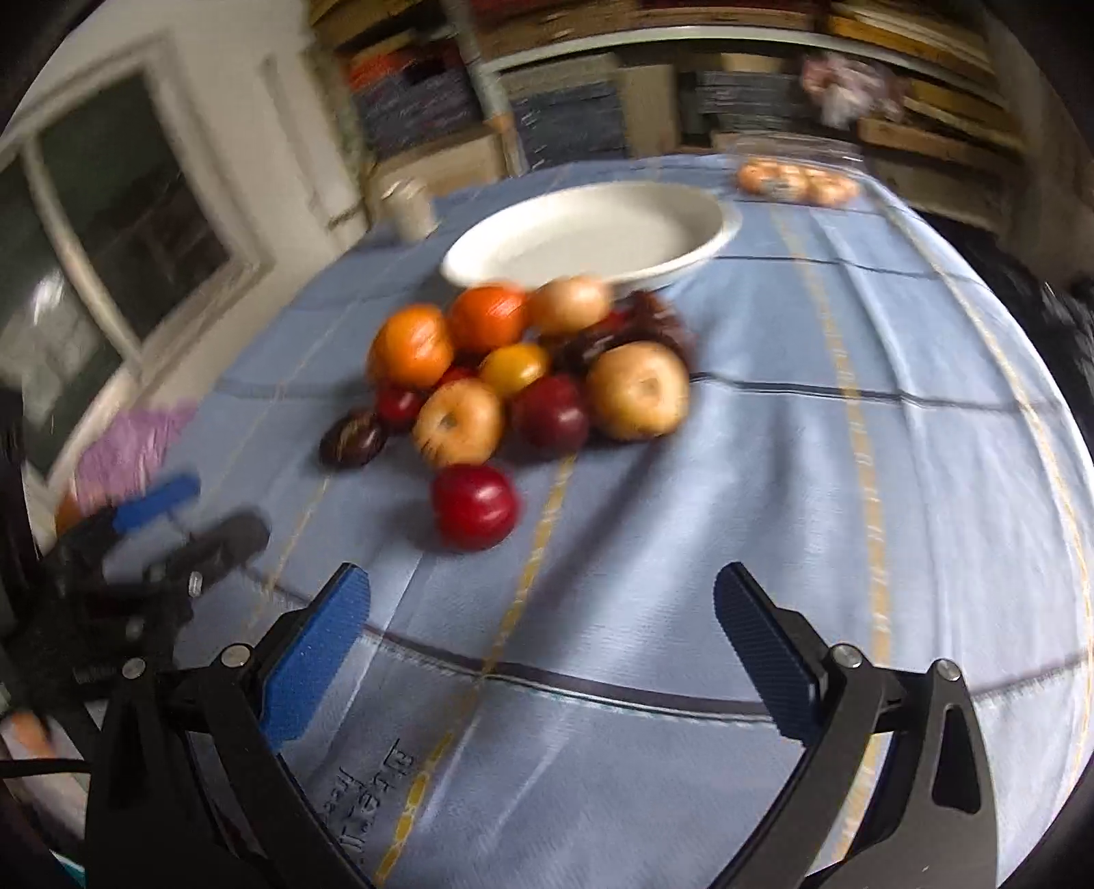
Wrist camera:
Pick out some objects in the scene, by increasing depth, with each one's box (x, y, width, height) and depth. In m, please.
1. yellow apple: [586, 341, 103, 99], 0.199 m
2. dark purple fruit: [632, 323, 63, 50], 0.215 m
3. yellow apple: [413, 379, 91, 89], 0.218 m
4. dark purple fruit: [553, 326, 77, 52], 0.226 m
5. small yellow fruit: [479, 343, 71, 56], 0.233 m
6. dark purple fruit: [630, 290, 50, 37], 0.239 m
7. dark purple fruit: [537, 334, 34, 33], 0.245 m
8. dark purple fruit: [319, 409, 69, 60], 0.251 m
9. white oval plate: [441, 181, 301, 112], 0.369 m
10. clear plastic egg carton: [719, 132, 147, 75], 0.381 m
11. cardboard box: [364, 124, 143, 100], 1.198 m

